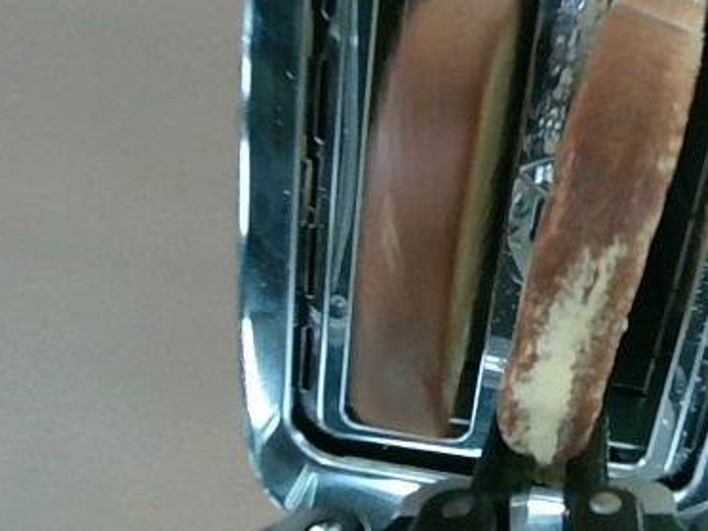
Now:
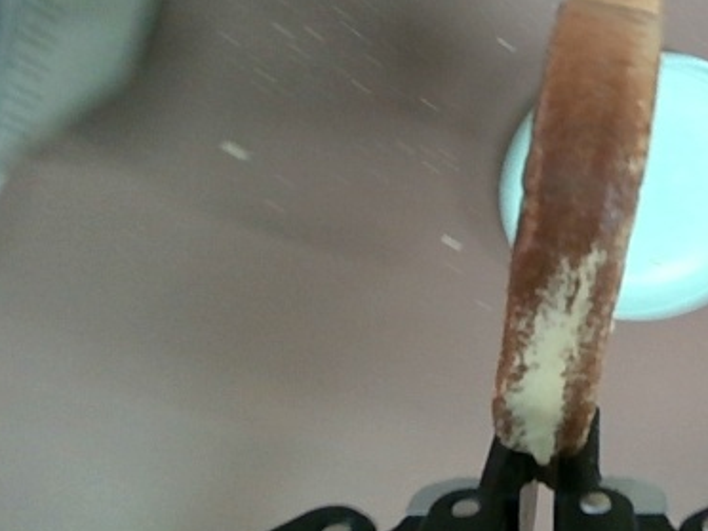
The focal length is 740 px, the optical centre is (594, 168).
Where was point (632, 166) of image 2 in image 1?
moved
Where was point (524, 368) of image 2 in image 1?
moved
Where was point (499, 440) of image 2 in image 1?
on the gripper
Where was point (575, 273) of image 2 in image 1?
moved
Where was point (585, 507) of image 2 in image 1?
on the gripper
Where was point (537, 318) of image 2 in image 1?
moved
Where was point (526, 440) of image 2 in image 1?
on the gripper
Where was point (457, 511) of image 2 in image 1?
on the gripper
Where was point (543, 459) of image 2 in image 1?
on the gripper
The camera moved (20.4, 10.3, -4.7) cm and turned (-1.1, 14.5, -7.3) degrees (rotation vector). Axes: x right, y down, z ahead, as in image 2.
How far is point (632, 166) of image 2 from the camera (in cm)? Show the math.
In image 1: it moved, so can't triangulate
Depth by eye ~ 11.1 cm
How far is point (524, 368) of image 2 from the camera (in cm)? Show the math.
In image 1: it moved, so can't triangulate
Depth by eye ~ 12.3 cm
